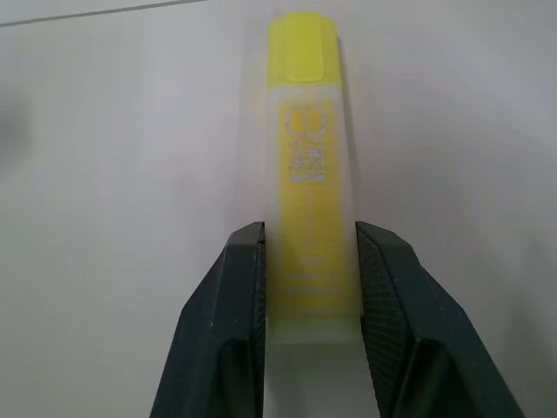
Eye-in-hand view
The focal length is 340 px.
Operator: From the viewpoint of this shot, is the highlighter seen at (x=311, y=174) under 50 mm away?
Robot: no
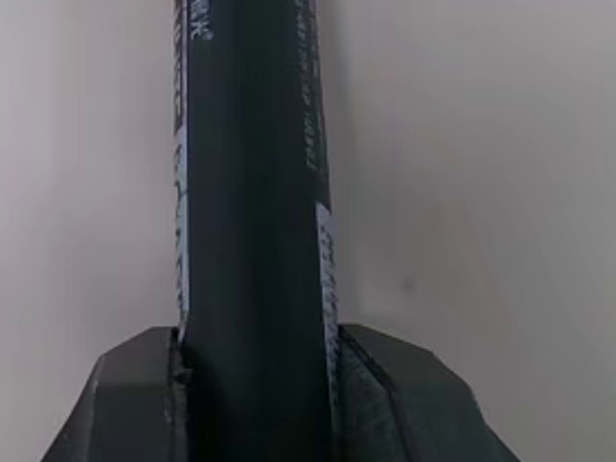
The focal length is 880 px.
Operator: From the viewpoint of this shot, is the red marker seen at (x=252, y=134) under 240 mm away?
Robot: yes
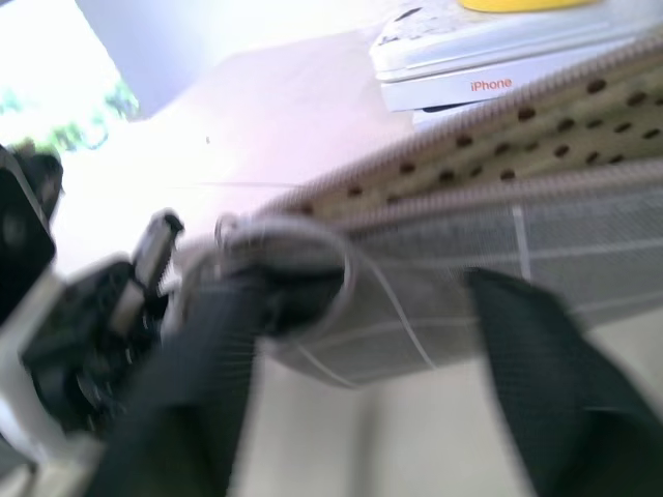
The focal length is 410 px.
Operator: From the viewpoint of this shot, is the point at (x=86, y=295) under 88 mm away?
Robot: no
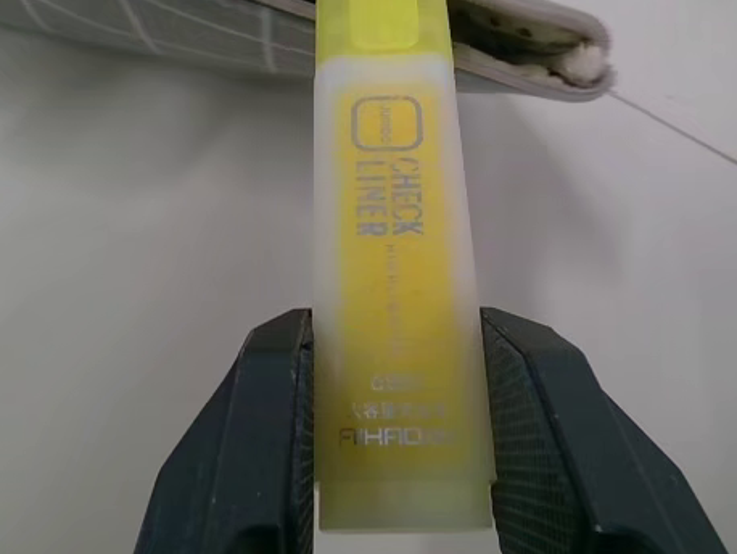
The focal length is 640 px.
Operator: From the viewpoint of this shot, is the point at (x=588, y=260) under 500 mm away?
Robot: yes
